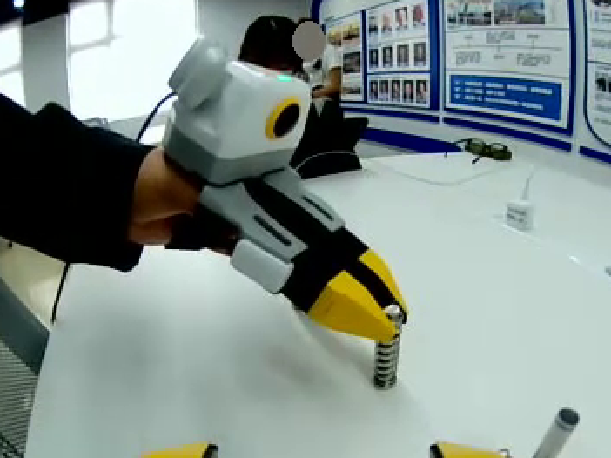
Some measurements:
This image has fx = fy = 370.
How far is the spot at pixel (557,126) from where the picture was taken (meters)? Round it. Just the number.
1.82

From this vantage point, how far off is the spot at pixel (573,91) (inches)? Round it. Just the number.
65

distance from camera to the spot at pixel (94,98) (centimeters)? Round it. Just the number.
376

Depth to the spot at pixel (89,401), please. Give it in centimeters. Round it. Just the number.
20

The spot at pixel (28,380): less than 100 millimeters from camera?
No.

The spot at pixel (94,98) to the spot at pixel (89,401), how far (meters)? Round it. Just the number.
4.64

